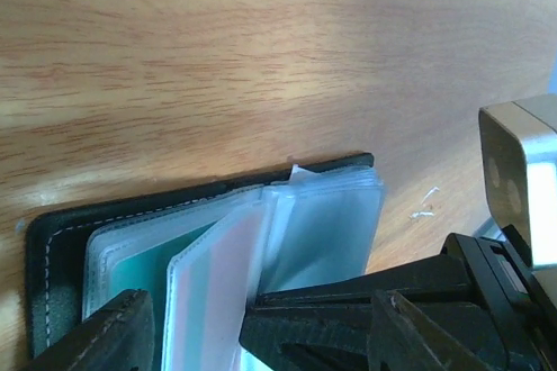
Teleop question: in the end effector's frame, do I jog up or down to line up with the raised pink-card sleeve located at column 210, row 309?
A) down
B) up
A) down
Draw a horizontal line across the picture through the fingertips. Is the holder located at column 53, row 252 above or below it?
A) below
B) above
B) above
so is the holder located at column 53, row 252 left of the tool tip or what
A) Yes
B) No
A) Yes
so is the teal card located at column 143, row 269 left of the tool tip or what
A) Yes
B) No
A) Yes
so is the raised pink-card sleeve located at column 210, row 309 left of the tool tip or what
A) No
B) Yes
B) Yes
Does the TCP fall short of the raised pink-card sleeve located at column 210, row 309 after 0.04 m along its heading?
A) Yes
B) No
B) No
